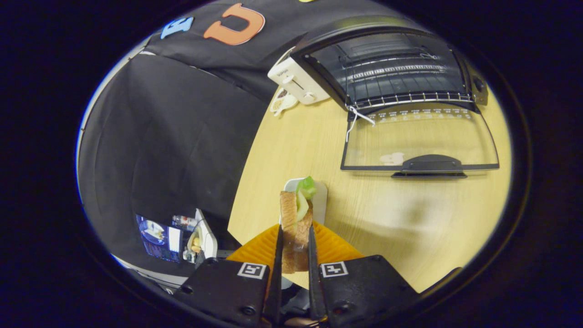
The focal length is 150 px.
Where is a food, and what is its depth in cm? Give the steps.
Pixel: (296, 207)
Endpoints: (281, 225), (311, 225)
Apparent size = 311 - 281 = 30 px
Real size: about 2.7 cm
Depth = focal length * real size / apparent size = 150 * 2.7 / 30 = 13.5 cm
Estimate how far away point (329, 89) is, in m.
0.21
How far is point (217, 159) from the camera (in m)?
0.81
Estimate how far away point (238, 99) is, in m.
0.75
